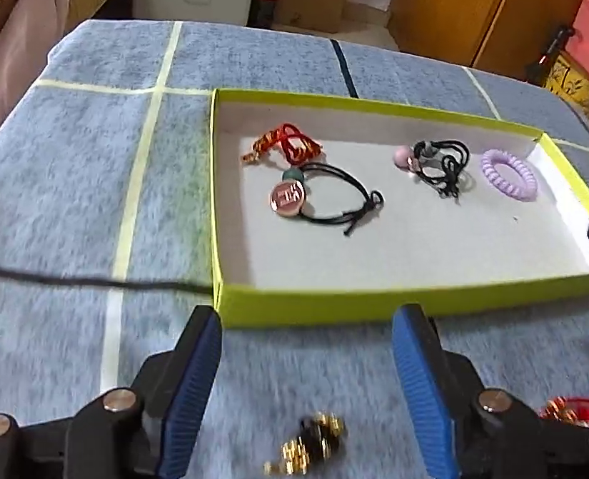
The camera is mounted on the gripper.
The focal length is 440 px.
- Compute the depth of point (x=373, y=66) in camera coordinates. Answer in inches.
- around 15.2 inches
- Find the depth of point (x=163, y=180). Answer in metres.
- around 0.247 metres
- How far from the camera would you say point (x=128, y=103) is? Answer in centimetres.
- around 28.5 centimetres
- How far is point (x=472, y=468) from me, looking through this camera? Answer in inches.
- around 2.6 inches
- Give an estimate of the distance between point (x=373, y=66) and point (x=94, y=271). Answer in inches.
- around 12.3 inches
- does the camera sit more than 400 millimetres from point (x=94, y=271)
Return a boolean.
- false
